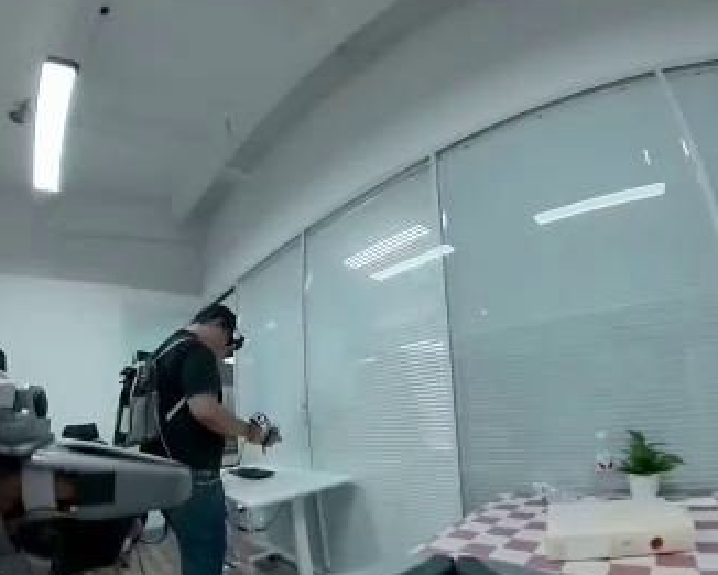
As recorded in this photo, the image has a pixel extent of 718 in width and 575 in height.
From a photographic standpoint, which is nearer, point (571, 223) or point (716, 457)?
point (716, 457)

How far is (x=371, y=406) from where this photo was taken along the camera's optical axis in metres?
1.68

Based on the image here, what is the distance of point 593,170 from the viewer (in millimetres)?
1116

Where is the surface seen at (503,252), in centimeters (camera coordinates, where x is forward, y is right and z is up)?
(132.5, 58.3, 16.8)

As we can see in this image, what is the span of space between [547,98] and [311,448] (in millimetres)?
2292

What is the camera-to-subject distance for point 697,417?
0.62 meters

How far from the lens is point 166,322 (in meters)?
3.82

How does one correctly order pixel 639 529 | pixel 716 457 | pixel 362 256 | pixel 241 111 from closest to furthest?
1. pixel 639 529
2. pixel 716 457
3. pixel 362 256
4. pixel 241 111

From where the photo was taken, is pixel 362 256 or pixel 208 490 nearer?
pixel 208 490

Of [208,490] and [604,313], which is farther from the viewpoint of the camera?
[208,490]

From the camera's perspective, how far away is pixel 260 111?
2.81 m

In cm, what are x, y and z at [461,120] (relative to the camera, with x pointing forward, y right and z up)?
(166.2, 47.1, 87.6)

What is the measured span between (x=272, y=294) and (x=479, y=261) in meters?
1.78

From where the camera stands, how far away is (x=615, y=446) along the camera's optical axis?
0.79 meters

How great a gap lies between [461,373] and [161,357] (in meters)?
1.45

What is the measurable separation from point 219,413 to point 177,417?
0.20m

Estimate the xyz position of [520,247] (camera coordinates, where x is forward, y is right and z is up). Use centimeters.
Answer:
(126.8, 63.4, 18.7)

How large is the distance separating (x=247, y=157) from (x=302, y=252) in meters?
1.74

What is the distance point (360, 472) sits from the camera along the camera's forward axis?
1.64m

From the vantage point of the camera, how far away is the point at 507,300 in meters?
1.25

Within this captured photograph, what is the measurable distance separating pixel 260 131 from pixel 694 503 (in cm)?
390.3

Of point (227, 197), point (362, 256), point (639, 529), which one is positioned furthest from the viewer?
point (227, 197)

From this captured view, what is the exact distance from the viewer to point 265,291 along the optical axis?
9.261ft
